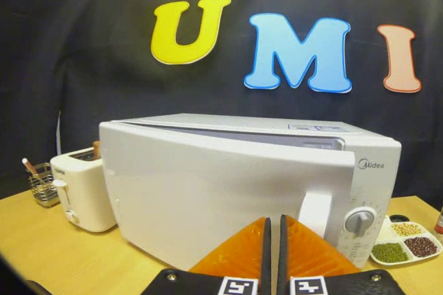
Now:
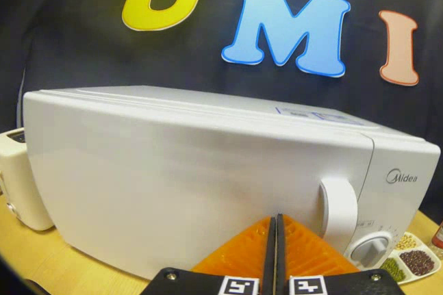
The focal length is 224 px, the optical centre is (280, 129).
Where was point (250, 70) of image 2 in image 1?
[270, 94]
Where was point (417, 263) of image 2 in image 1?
[420, 247]
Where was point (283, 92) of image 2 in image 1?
[299, 110]
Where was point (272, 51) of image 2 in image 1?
[287, 76]
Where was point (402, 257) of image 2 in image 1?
[406, 242]
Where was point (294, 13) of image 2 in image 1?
[301, 39]
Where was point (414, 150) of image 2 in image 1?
[382, 148]
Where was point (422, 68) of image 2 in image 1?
[423, 74]
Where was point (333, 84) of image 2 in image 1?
[343, 99]
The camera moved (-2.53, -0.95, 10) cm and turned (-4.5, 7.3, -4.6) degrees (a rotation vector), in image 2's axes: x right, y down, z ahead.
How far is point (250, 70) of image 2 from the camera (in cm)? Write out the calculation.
In image 1: (270, 94)
Lens distortion: too large to triangulate
Estimated depth ≈ 57.9 cm
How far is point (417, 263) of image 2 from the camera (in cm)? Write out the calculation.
In image 1: (420, 247)
Lens distortion: too large to triangulate
Estimated depth ≈ 25.3 cm
